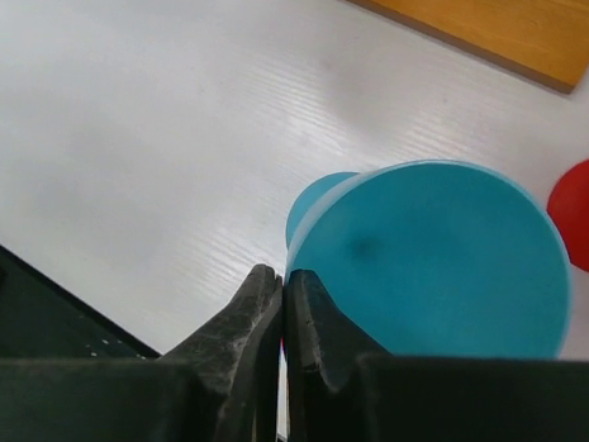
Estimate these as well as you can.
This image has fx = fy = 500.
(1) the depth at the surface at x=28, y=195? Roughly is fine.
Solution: It's 0.42 meters away.
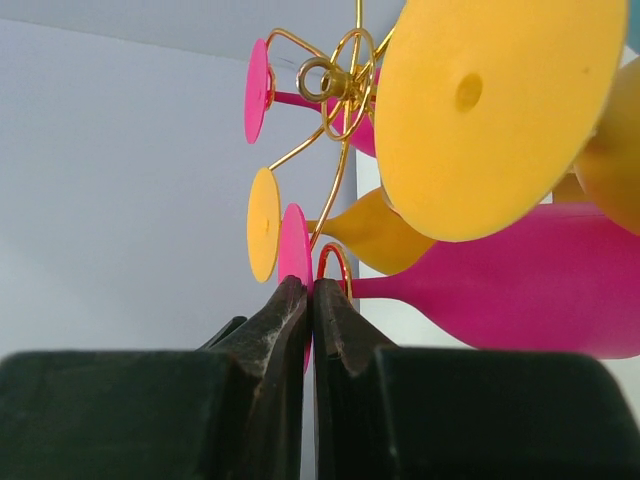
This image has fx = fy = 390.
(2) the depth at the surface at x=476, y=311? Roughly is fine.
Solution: It's 0.17 meters away.
